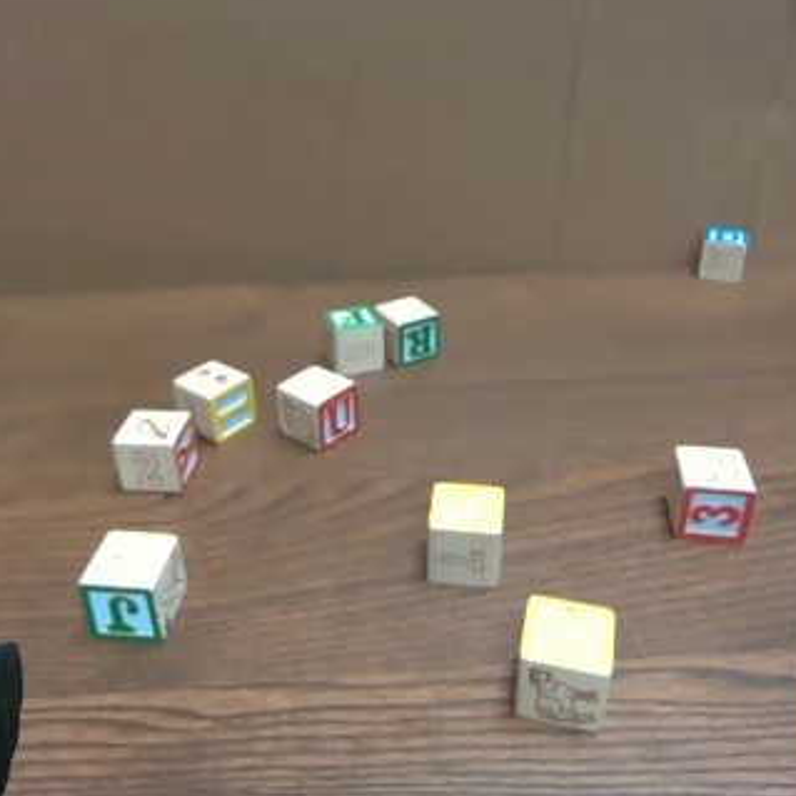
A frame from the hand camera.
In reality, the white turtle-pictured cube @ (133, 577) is 40 millimetres wide.
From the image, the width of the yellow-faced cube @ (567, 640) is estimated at 30 millimetres.
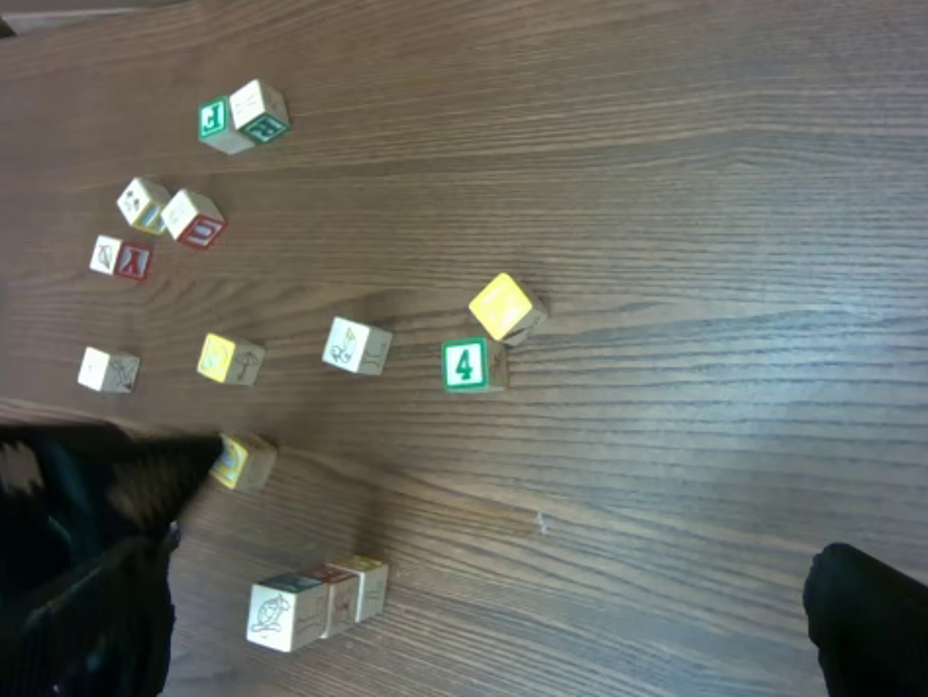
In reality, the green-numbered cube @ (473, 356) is 31 millimetres wide.
